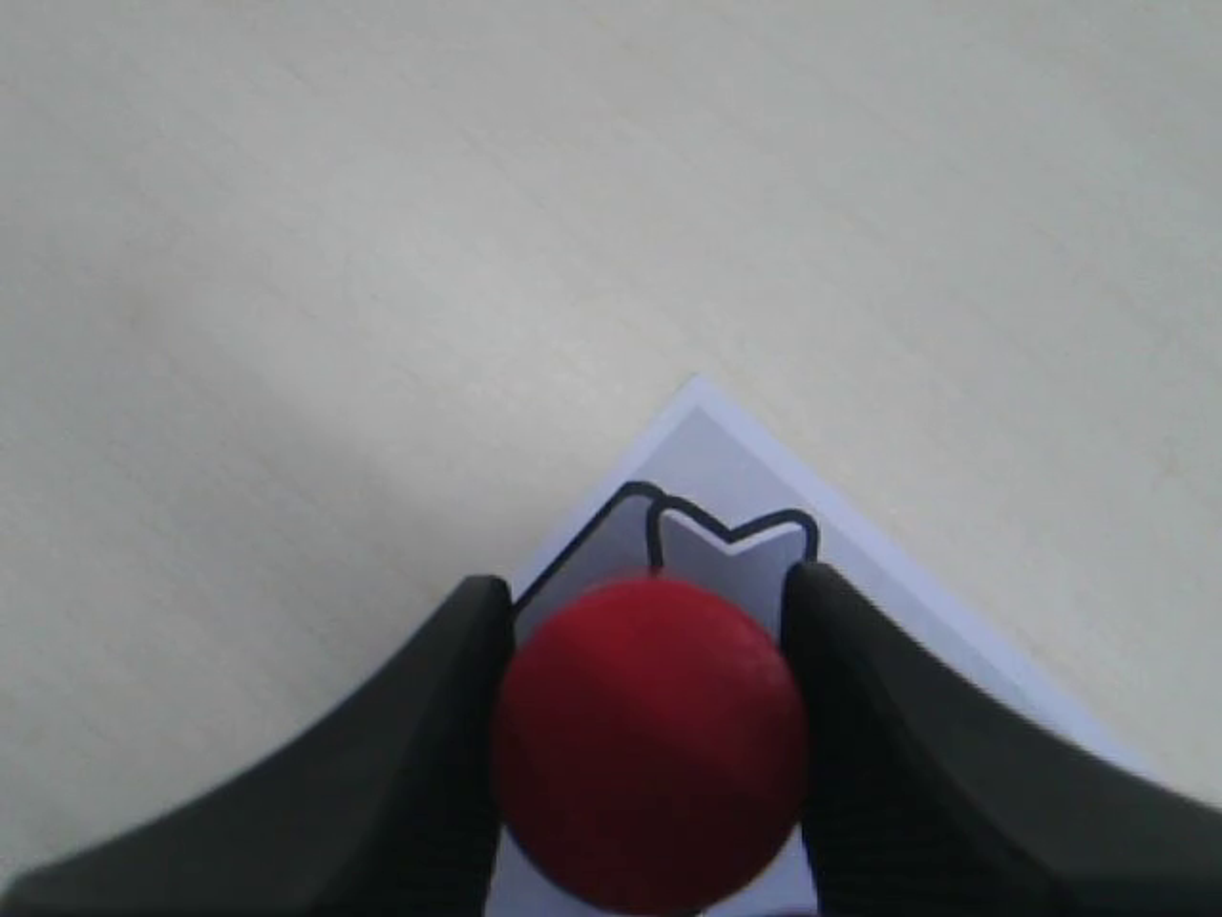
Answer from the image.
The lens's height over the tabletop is 6.1 inches.
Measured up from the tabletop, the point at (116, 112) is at 0.0 inches.
